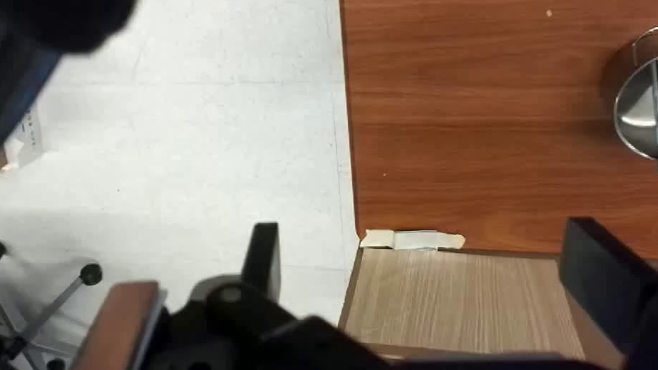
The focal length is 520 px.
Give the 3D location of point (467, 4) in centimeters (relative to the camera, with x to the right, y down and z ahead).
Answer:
(13.2, -17.3, 49.8)

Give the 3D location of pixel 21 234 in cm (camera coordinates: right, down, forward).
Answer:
(-113.3, 18.1, 194.3)

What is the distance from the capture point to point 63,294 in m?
1.950

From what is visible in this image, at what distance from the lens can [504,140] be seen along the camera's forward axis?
1.806ft

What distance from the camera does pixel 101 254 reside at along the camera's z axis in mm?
1904

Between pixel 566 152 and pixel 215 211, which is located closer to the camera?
pixel 566 152

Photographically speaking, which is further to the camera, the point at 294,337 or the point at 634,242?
the point at 634,242

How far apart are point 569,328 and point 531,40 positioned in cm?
28.9

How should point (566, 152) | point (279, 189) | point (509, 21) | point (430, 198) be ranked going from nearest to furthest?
1. point (509, 21)
2. point (566, 152)
3. point (430, 198)
4. point (279, 189)

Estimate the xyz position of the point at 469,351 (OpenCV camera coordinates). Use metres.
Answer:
(0.138, 0.163, 0.513)

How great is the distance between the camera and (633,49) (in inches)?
18.08

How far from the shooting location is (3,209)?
1.902m

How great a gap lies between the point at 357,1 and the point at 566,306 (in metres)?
0.384

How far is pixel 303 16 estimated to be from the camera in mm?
1339

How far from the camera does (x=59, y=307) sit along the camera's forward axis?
1977mm

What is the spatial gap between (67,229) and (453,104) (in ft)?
5.654

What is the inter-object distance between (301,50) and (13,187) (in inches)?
46.60

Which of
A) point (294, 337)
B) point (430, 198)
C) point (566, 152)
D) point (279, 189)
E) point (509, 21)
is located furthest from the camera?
point (279, 189)

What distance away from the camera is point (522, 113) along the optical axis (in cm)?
53.3

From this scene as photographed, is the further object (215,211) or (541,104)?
(215,211)

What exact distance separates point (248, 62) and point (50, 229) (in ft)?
3.405

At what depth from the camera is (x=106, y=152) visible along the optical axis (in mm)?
1675

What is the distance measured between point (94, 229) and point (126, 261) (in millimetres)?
160
